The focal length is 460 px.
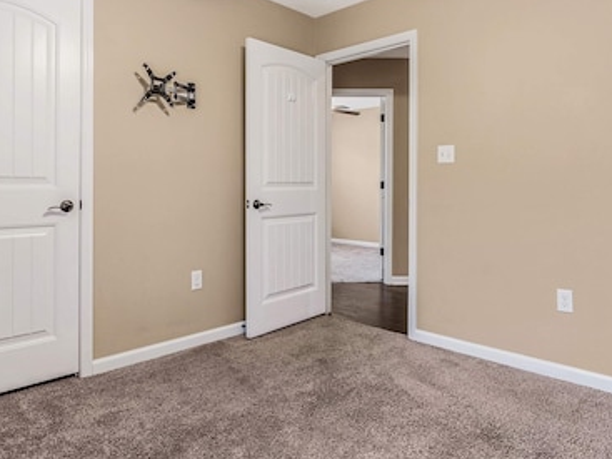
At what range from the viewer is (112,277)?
2.62m

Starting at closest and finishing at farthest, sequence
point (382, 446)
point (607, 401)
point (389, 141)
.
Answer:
point (382, 446), point (607, 401), point (389, 141)

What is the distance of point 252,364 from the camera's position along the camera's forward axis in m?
2.73

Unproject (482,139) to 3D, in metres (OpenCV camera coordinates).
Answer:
(1.07, -0.55, 2.71)

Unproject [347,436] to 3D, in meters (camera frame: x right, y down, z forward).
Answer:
(0.17, 0.83, 1.97)

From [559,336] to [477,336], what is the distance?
0.46 m

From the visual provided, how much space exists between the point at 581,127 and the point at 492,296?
1066 mm

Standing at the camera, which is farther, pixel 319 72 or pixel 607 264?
pixel 319 72

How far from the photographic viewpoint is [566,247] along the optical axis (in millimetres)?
2456

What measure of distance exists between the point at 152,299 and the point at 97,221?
58 centimetres

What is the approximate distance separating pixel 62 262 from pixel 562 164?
2.71 m

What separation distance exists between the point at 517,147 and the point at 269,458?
204 centimetres

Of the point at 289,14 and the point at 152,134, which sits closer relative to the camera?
the point at 152,134

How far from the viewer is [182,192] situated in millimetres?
2885

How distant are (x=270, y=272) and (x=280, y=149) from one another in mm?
880

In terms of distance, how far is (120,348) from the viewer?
270cm

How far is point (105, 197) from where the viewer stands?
2.55 meters

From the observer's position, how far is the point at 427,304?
3047mm

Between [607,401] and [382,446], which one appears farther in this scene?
[607,401]

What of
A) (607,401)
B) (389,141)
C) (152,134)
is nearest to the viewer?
(607,401)

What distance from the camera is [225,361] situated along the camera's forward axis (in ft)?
9.09

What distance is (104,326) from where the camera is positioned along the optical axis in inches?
103

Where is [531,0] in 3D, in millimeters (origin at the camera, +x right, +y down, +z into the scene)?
(1269, -1289, 2433)
